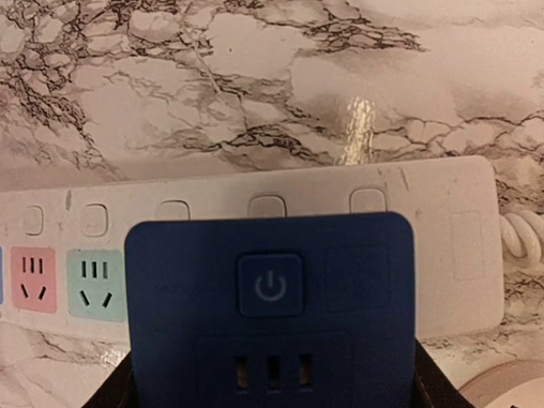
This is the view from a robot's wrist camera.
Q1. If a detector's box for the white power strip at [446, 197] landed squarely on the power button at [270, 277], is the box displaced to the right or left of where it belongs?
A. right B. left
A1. B.

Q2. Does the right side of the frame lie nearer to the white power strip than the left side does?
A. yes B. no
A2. A.

